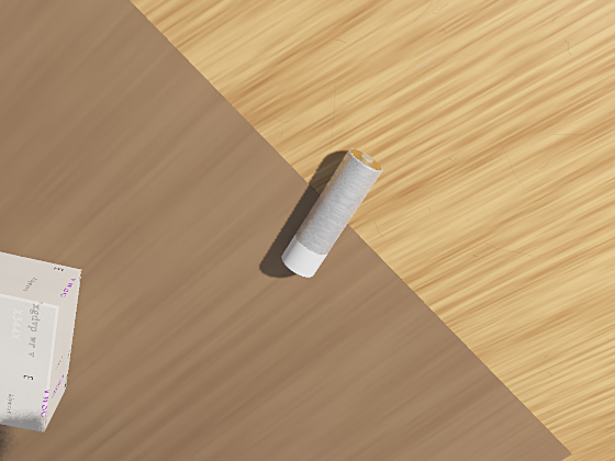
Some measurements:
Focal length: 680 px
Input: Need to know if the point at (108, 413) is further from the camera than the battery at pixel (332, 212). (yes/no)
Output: Yes
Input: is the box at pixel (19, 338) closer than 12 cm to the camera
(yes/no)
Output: No
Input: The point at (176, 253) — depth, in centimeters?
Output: 26.8 cm
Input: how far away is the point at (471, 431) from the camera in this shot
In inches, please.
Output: 12.1 in
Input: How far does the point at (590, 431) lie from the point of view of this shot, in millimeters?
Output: 308 mm
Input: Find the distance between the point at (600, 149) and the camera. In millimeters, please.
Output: 250 mm
